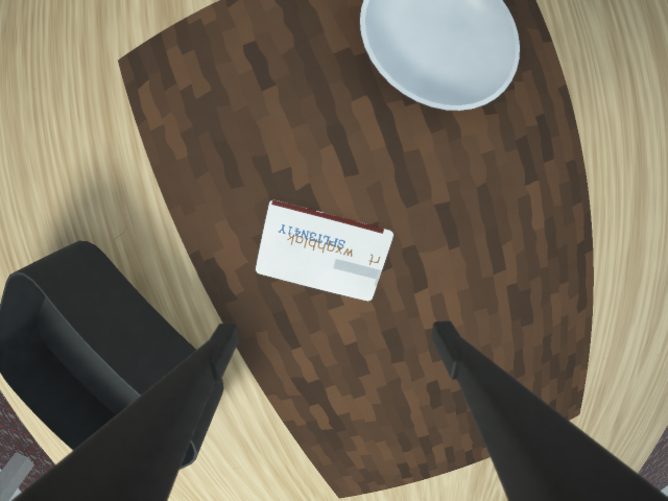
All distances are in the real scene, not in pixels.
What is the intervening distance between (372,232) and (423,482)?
315 mm

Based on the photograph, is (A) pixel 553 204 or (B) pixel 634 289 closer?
(A) pixel 553 204

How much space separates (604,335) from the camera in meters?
0.25

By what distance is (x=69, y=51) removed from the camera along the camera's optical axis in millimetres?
172

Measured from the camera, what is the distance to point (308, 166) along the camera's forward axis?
206 mm

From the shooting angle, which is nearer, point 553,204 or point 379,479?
point 553,204

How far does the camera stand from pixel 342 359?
250 mm

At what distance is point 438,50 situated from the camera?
177 mm

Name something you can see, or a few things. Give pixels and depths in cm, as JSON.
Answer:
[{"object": "card", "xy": [323, 251], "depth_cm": 22.2}, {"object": "bowl", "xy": [443, 49], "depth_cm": 17.7}, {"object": "bin", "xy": [104, 326], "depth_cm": 18.5}]

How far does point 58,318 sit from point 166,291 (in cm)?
15.2

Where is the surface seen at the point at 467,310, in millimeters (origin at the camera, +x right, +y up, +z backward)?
(104, -47, -237)

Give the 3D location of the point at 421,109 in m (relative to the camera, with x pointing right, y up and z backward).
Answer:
(0.057, 0.092, -0.193)

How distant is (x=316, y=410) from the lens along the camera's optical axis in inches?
10.56

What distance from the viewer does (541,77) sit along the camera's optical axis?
0.18 m

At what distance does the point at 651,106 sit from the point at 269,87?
13.41 inches

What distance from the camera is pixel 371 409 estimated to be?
0.878 feet

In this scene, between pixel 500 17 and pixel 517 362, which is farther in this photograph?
pixel 517 362

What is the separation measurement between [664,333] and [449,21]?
442mm
